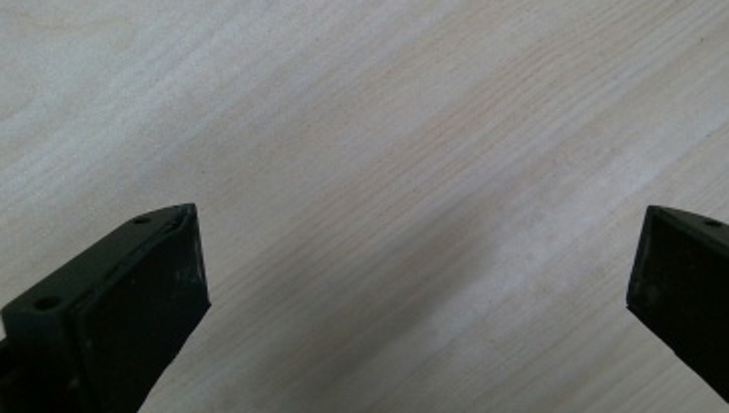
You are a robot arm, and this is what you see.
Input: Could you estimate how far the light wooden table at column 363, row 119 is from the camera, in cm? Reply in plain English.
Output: The estimated depth of the light wooden table at column 363, row 119 from the camera is 13.0 cm.
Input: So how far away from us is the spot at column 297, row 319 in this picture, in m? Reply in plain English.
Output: The z-distance from the camera to the spot at column 297, row 319 is 0.127 m.
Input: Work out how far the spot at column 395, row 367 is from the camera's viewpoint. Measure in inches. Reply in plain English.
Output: The distance from the camera to the spot at column 395, row 367 is 5.1 in.
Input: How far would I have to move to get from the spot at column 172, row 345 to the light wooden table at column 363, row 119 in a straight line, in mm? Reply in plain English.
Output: The vector from the spot at column 172, row 345 to the light wooden table at column 363, row 119 has a length of 79 mm.
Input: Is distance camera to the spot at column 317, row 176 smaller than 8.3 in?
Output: yep
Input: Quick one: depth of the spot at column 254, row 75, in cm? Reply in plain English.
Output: The range from the camera to the spot at column 254, row 75 is 12.7 cm.
